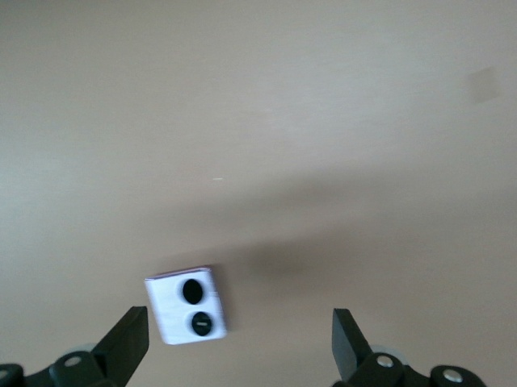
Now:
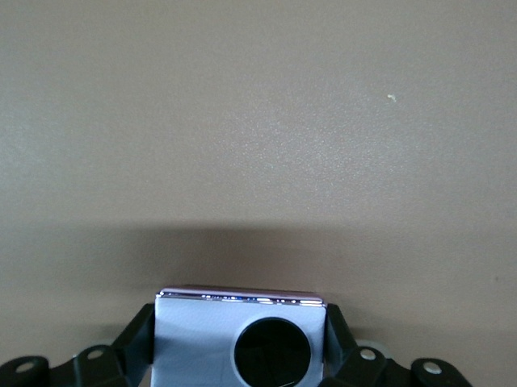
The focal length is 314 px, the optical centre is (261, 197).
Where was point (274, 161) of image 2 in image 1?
[181, 215]
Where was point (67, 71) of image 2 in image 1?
[93, 200]
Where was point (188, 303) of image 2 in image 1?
[163, 277]
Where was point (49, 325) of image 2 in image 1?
[120, 296]
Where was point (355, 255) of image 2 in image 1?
[223, 244]
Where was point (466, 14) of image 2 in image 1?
[239, 135]
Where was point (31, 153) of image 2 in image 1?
[91, 235]
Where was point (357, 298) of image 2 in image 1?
[229, 261]
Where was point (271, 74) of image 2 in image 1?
[170, 181]
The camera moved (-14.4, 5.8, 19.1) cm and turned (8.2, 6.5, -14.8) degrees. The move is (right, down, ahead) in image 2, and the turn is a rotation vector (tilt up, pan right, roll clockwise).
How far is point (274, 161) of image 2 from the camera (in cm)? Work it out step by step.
Match in image 1: (181, 215)
Lens distortion: small
With the camera's turn undone = (181, 215) rotated by (-8.2, -6.5, 14.8) degrees = (133, 235)
Shift in x = 133 - 274 = -141 px
Pixels from centre = 133 - 261 = -128 px
Depth = (focal length * move right - pixels from centre * move ahead) / shift = (314 * (-14.4) - (-128) * 19.1) / (-141) = (-4521.6 - (-2444.8)) / (-141) = -2076.8 / (-141) = 14.7 cm
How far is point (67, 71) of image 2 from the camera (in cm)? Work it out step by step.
Match in image 1: (93, 200)
Lens distortion: small
With the camera's turn undone = (93, 200) rotated by (-8.2, -6.5, 14.8) degrees = (43, 195)
Shift in y = 195 - 71 = 124 px
Pixels from centre = 195 - 197 = -2 px
Depth = (focal length * move down - pixels from centre * move ahead) / shift = (314 * 5.8 - (-2) * 19.1) / 124 = (1821.2 - (-38.2)) / 124 = 1859.4 / 124 = 15.0 cm
